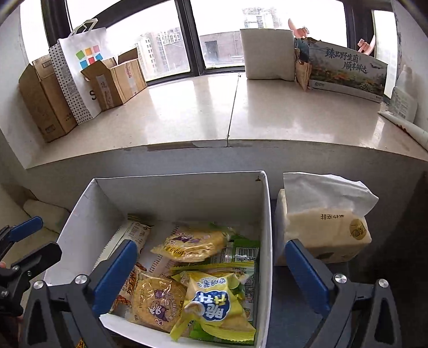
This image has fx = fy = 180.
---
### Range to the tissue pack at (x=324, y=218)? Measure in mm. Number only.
188

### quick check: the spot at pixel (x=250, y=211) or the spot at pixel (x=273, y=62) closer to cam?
spot at pixel (x=250, y=211)

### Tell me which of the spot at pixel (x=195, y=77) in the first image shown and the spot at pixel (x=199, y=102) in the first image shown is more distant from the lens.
spot at pixel (x=195, y=77) in the first image shown

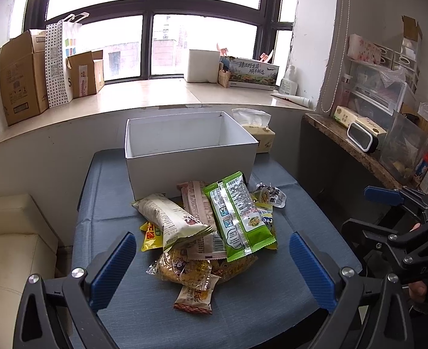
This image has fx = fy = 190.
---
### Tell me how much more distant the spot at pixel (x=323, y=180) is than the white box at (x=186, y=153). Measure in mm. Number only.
803

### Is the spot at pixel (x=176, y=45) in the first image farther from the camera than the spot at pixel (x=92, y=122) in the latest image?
Yes.

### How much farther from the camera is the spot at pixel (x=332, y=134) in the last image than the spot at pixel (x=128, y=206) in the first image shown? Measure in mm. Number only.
305

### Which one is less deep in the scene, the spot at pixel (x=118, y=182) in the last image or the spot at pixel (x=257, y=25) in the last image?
spot at pixel (x=118, y=182) in the last image

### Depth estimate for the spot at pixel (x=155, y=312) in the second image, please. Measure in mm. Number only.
216

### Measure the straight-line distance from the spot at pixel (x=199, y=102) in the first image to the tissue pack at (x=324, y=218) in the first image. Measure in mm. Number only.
363

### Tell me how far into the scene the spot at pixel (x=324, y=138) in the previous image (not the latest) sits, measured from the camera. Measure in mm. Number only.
237

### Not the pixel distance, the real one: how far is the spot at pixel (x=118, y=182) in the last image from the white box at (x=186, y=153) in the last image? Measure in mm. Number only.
219

